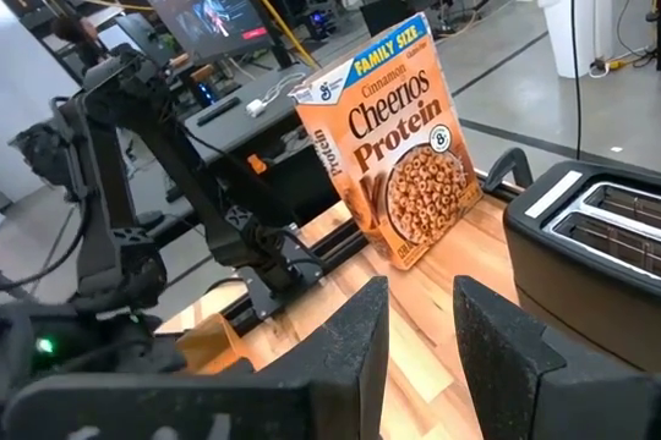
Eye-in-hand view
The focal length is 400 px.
The straight-line distance between the gripper tips and the cereal box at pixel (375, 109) is 17 in.
